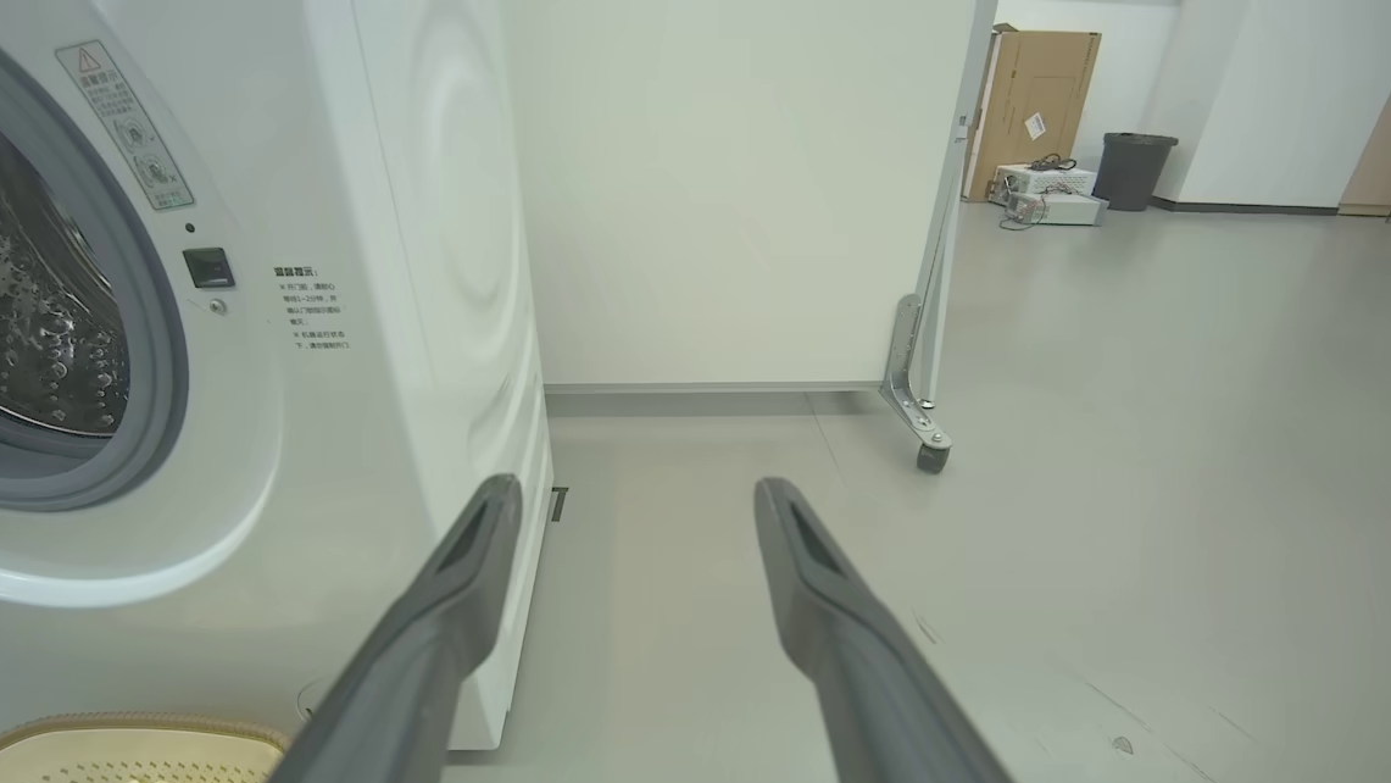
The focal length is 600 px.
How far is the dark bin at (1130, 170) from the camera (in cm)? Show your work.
Actual size ~ 23.4 cm
Edge pixels: (1100, 164), (1158, 176)
Size in pixels = sqrt((1158 - 1100)**2 + (176 - 164)**2) = 59 px
Depth = focal length * actual size / size in pixels = 600 * 23.4 / 59 = 238.0 cm
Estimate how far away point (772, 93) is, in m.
0.79
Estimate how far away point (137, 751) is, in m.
0.44
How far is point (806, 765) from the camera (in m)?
0.53
